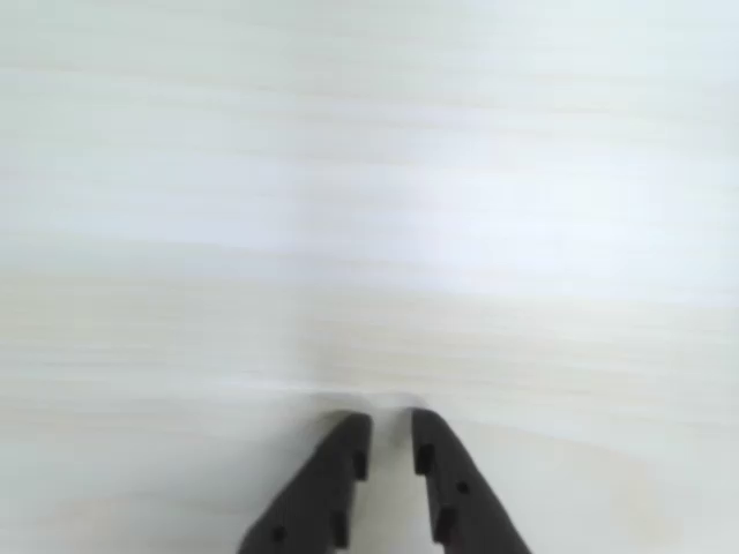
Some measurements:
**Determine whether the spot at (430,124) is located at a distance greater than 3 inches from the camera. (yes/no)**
yes

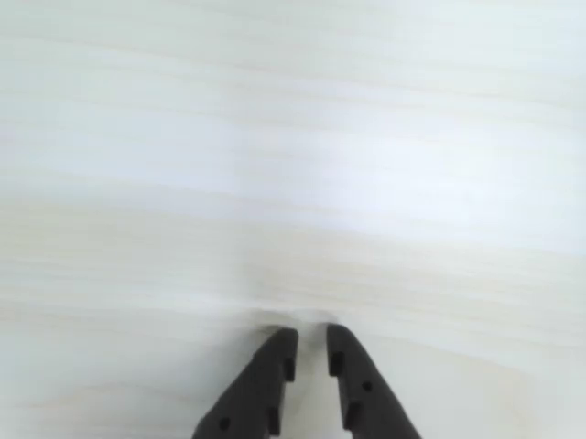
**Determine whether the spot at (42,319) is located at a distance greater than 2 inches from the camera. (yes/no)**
yes

